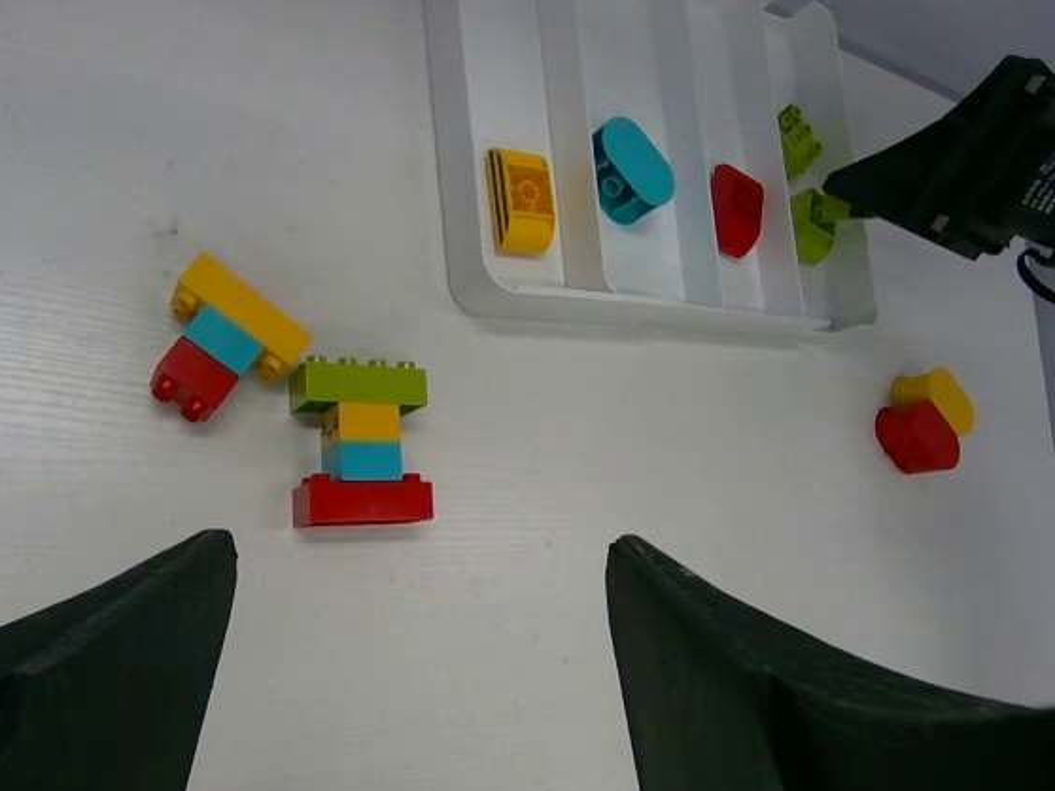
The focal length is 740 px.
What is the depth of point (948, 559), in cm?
60.1
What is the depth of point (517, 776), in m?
0.400
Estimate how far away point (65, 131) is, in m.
0.343
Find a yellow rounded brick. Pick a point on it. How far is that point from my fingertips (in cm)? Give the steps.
Where the fingertips would meet: pixel (415, 548), depth ≈ 14.9 cm
Yellow rounded brick: pixel (934, 386), depth ≈ 57.6 cm
Forward = object depth - fingertip depth = 57.6 - 14.9 = 42.7 cm
Right of the fingertips ≈ 39.4 cm
Down from the fingertips ≈ -7.8 cm
Distance = √(forward² + right² + down²) = √(42.7² + 39.4² + (-7.8)²) = 58.6 cm
